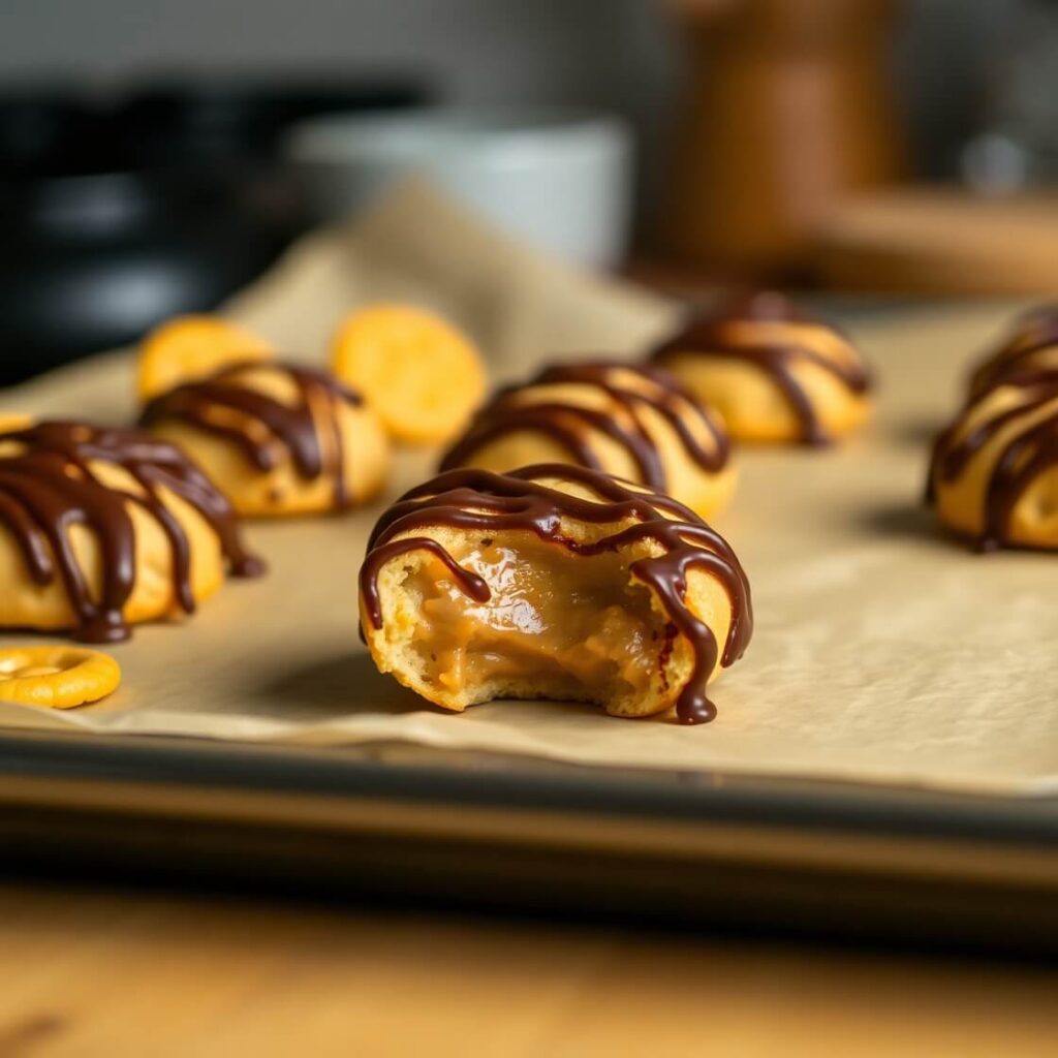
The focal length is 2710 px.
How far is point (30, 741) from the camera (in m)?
0.314
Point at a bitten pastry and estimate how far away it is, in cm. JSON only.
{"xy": [554, 595], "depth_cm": 33.8}
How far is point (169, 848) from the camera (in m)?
0.312
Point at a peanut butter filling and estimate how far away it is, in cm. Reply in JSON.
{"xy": [539, 625], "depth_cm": 33.7}
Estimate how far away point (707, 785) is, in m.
0.299
